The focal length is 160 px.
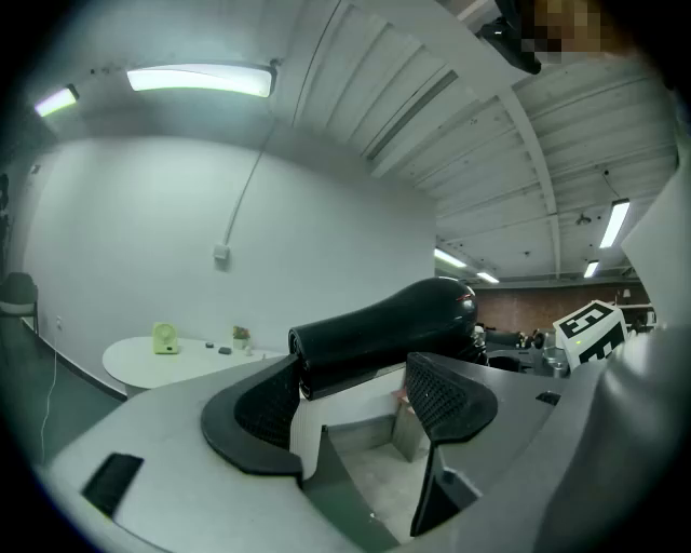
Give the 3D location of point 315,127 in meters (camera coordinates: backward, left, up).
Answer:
(-1.111, 0.296, 1.283)

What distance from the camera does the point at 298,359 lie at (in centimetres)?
8.2

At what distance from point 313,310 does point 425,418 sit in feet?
3.678

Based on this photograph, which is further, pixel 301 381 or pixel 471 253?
pixel 471 253

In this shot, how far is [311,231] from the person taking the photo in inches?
45.05

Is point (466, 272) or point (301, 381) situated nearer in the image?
point (301, 381)

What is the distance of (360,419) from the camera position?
1.236 m

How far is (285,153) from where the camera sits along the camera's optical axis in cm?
106.3

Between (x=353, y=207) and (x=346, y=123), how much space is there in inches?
28.71

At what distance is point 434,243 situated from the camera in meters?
1.708

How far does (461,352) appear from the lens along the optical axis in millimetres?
109

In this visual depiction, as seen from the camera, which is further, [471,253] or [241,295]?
[471,253]

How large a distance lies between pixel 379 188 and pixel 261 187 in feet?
3.325

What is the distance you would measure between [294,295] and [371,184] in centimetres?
118.1

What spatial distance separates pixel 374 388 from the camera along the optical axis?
1.320 metres

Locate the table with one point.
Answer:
[162, 363]

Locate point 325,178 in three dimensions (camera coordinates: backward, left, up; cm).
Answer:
(-120.0, 19.8, 78.9)

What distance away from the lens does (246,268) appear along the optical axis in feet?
3.134
